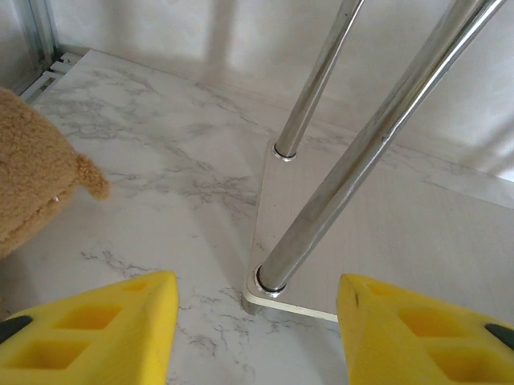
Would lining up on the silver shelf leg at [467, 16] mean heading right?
Yep

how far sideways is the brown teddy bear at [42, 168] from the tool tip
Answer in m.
Left: 0.178 m

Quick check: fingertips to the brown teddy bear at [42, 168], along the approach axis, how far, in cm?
15.8 cm

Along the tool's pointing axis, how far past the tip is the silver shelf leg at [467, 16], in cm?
3.8 cm

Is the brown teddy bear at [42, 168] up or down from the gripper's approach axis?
Down

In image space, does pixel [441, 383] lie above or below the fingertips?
Below

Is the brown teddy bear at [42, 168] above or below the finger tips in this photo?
Above

